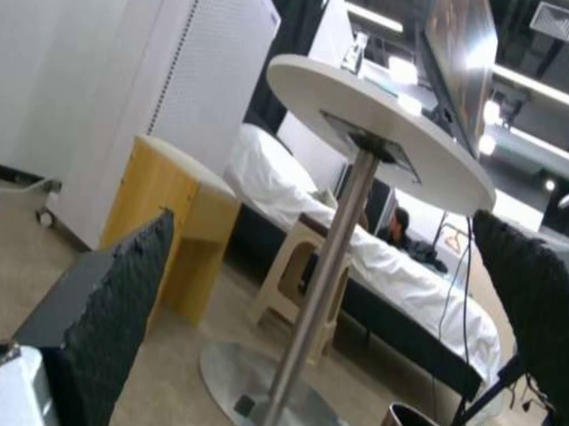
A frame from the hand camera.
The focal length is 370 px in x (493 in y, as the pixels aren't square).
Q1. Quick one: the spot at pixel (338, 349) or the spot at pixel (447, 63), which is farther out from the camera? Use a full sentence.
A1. Ranking the spot at pixel (447, 63) and the spot at pixel (338, 349) by depth, the farther comes out as the spot at pixel (338, 349).

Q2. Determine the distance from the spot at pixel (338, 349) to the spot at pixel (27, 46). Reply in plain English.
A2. Straight-line distance, the spot at pixel (338, 349) to the spot at pixel (27, 46): 1.90 metres.

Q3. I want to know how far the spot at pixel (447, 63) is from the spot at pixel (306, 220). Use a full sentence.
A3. The Euclidean distance from the spot at pixel (447, 63) to the spot at pixel (306, 220) measures 1.05 metres.

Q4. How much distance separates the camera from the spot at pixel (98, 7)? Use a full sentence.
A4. The camera sees the spot at pixel (98, 7) at a depth of 1.70 metres.

